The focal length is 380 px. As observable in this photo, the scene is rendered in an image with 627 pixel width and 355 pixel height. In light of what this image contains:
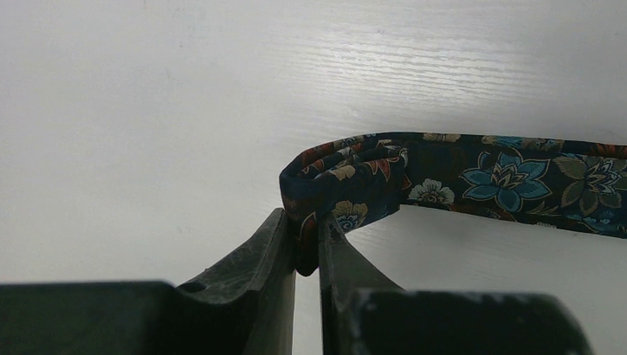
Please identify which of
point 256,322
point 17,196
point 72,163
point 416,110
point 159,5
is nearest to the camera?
point 256,322

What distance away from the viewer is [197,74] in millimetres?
243

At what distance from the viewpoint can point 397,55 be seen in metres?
0.201

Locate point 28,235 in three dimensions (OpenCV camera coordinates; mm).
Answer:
(-245, 50, 323)

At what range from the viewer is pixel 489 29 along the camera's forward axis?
0.184 m

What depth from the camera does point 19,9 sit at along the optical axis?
0.940 ft

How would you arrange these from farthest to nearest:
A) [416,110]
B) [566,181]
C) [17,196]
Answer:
[17,196]
[416,110]
[566,181]

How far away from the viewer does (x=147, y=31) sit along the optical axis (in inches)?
9.89

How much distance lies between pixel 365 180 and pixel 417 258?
0.291ft

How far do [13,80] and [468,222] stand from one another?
354 mm

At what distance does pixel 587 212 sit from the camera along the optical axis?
0.547 ft

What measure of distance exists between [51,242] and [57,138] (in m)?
0.088

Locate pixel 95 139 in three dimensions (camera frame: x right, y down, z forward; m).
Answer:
(-0.163, -0.028, 0.281)

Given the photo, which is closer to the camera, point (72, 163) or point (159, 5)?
point (159, 5)

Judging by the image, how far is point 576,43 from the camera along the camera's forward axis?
0.569ft

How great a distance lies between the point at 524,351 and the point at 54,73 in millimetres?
345

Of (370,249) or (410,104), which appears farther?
(370,249)

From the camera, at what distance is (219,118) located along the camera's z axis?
243 millimetres

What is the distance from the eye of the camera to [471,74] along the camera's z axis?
19.0 cm

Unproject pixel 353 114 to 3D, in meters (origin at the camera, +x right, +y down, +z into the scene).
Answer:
(0.023, -0.036, 0.214)

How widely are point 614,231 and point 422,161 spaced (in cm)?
9.2

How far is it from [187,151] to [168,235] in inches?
2.52

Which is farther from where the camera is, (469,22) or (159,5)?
(159,5)
